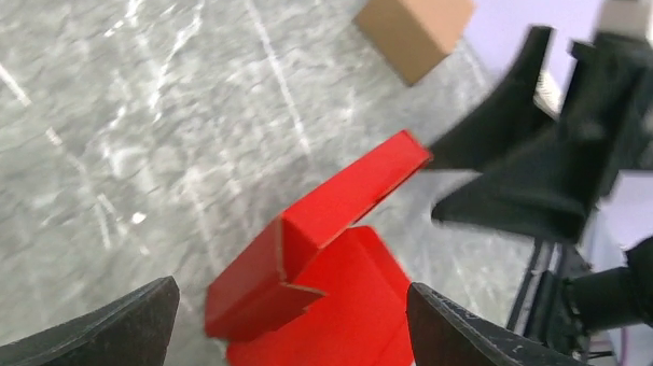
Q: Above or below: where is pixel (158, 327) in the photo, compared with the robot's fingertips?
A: Below
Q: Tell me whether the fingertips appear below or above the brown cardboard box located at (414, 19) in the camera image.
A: Below
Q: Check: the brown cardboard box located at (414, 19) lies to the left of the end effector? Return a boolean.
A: False
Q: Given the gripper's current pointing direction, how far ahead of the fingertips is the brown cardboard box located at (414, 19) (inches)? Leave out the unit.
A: 13.5
